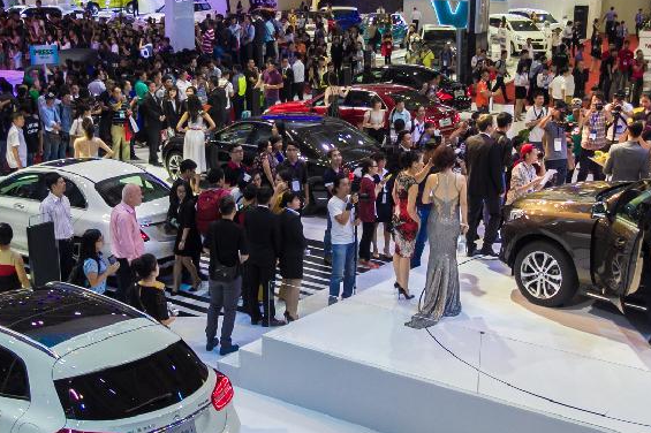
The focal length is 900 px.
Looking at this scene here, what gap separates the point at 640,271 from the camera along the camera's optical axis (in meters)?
7.51

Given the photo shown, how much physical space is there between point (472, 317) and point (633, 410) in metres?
2.33

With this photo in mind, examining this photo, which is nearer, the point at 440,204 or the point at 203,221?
the point at 440,204

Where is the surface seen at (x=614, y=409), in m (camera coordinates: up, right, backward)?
(-1.38, 2.06, -6.39)

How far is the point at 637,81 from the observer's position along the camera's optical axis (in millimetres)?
22107

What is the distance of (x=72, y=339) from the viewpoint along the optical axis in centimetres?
573

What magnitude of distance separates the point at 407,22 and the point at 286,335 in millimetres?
26283

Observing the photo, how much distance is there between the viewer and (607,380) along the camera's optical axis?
6.44 metres

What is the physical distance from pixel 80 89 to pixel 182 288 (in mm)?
9442

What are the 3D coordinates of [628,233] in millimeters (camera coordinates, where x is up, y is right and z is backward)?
(-143, 2572, -7663)

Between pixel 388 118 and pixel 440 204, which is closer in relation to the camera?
pixel 440 204

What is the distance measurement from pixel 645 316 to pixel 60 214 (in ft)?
19.3

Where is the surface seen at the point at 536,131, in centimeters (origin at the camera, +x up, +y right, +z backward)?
(112, 279, -1200)

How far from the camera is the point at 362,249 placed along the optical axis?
1109cm

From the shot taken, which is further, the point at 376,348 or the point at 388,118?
the point at 388,118

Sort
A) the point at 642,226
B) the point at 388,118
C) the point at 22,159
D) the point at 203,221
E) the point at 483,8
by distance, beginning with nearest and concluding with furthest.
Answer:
the point at 642,226, the point at 203,221, the point at 22,159, the point at 388,118, the point at 483,8

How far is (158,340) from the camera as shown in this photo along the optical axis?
19.6 feet

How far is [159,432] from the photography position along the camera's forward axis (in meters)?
5.55

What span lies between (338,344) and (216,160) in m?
6.82

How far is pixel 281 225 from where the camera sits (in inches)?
351

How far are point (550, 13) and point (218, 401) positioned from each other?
1213 inches

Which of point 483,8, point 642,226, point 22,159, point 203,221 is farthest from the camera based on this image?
point 483,8

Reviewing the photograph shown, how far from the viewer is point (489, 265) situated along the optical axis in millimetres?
10125
